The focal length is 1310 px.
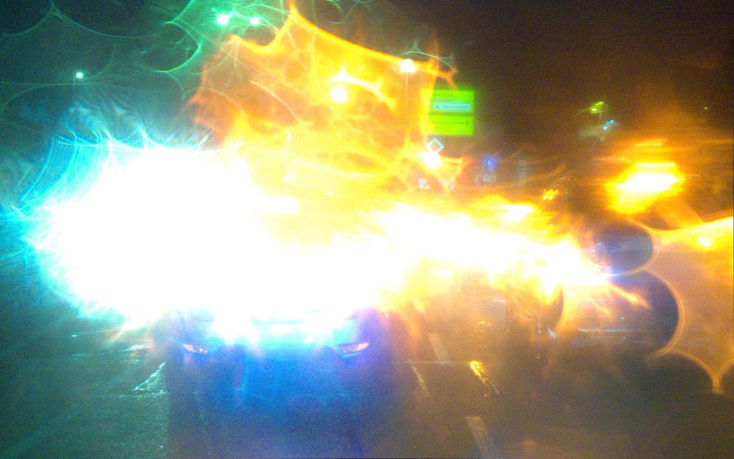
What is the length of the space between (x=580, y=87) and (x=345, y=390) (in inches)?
1842

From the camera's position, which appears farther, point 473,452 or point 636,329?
point 636,329

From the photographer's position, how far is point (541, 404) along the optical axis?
10.2 m

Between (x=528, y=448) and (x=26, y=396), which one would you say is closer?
(x=528, y=448)

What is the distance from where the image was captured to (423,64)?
5531cm

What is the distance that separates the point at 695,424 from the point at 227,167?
70.2 feet

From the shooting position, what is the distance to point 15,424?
8.91 m

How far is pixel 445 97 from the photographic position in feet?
182

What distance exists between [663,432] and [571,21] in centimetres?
4749

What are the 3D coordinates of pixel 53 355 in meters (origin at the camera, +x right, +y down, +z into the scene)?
(-3.04, 1.27, 12.79)

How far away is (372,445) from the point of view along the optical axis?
9.54 meters

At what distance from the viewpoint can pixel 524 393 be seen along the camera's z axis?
1049 centimetres

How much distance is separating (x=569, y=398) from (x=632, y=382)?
2.15ft

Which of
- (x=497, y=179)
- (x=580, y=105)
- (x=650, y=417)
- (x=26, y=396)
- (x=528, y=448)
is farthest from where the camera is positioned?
(x=580, y=105)

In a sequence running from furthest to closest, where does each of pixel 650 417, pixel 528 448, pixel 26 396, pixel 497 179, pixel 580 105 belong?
pixel 580 105 → pixel 497 179 → pixel 26 396 → pixel 650 417 → pixel 528 448

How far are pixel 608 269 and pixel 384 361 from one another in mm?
2266

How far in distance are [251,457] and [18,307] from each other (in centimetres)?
1124

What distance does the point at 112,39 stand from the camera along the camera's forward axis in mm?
20731

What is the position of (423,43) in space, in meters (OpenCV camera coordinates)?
(2.47, -7.58, 55.25)

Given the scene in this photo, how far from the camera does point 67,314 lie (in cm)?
1756

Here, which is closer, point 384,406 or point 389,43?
point 384,406

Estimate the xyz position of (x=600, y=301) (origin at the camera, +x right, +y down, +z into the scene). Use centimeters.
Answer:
(193, 62, 1072)

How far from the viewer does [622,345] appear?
10.8 m
